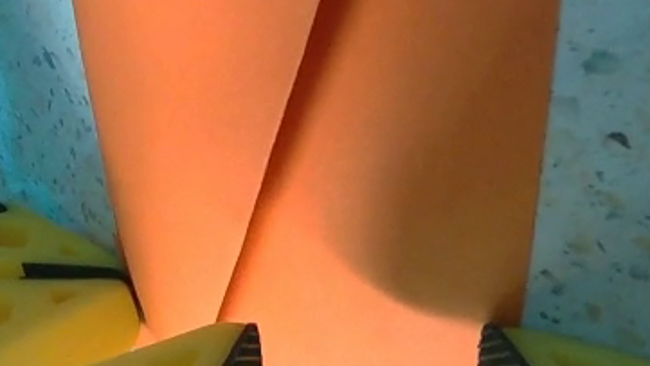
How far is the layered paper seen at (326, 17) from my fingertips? 45 mm
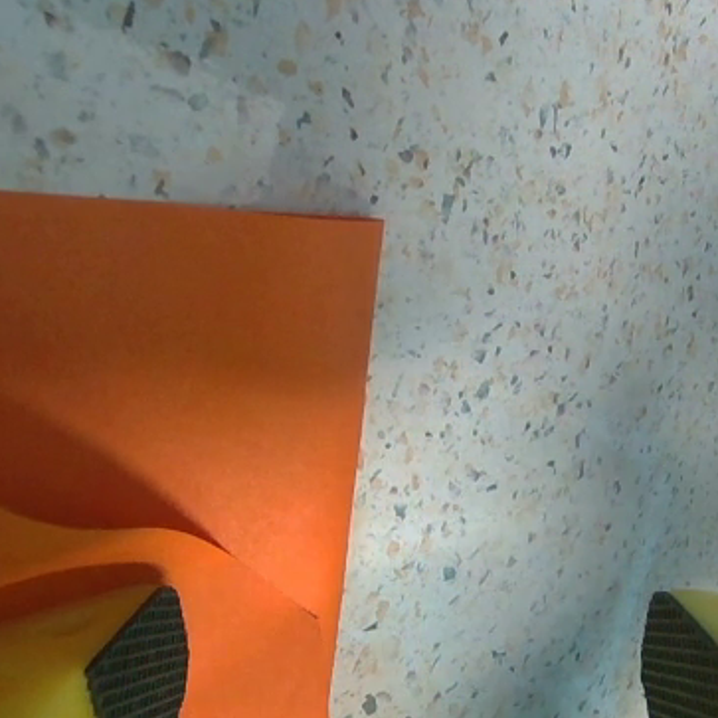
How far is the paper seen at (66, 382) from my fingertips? 49 mm
